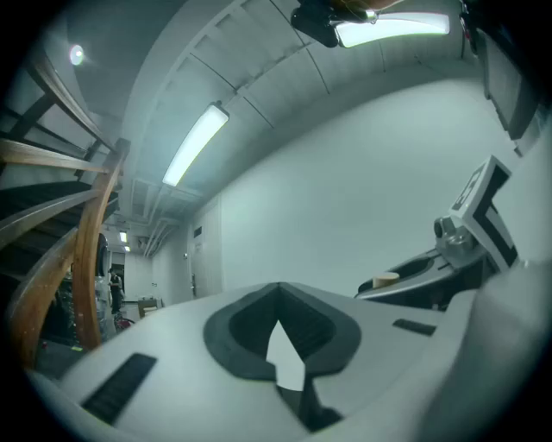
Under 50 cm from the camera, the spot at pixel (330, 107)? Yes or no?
No
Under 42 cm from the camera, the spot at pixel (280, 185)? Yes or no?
No
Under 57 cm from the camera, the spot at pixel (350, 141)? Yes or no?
No
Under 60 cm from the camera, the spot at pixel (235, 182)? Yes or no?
No
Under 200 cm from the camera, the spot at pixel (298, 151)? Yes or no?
Yes
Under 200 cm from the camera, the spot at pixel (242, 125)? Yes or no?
Yes
